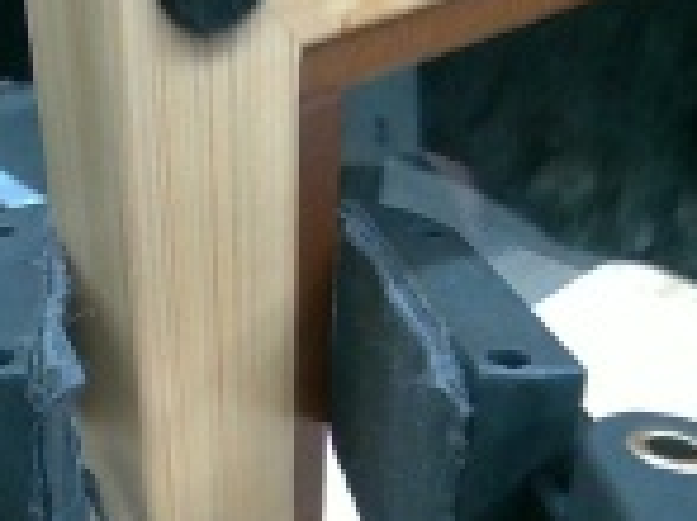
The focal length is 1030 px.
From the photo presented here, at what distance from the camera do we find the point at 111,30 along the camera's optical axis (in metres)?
0.079

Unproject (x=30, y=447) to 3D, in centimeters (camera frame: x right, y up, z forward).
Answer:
(-2.4, -1.4, 7.6)

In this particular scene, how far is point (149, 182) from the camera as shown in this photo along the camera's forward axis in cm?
8.4

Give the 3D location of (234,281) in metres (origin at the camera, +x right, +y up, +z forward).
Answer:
(-0.011, -0.002, 0.094)

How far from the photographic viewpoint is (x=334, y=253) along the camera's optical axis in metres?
0.102

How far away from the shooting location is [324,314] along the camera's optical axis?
0.341 ft

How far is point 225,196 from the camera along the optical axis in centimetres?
9.0

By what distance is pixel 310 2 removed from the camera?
0.089 metres

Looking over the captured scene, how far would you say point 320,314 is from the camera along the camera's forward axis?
103 mm

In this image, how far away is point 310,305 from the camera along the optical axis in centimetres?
10.2

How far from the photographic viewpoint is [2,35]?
7.044ft
